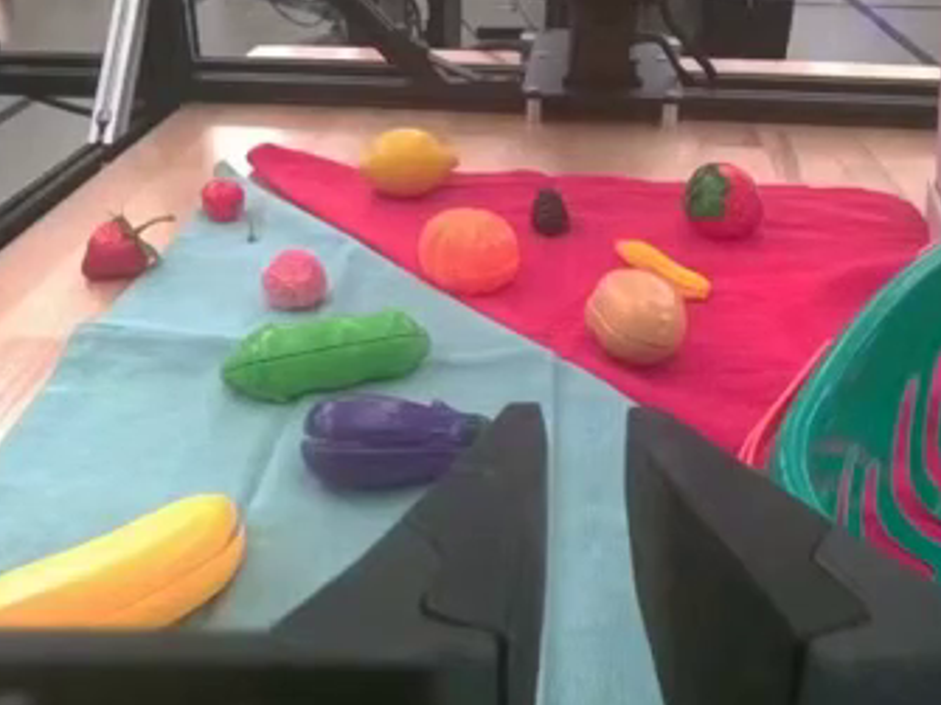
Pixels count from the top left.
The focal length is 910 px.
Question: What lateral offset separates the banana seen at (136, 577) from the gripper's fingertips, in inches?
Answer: Left 4.6 inches.

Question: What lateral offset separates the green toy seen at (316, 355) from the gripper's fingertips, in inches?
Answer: Left 3.4 inches.

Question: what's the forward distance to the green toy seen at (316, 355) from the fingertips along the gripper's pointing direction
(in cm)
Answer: 26.2 centimeters.

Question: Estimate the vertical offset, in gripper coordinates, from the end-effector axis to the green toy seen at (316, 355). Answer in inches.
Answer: Down 3.7 inches.

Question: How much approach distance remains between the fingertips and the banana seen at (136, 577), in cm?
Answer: 13.0 centimeters.

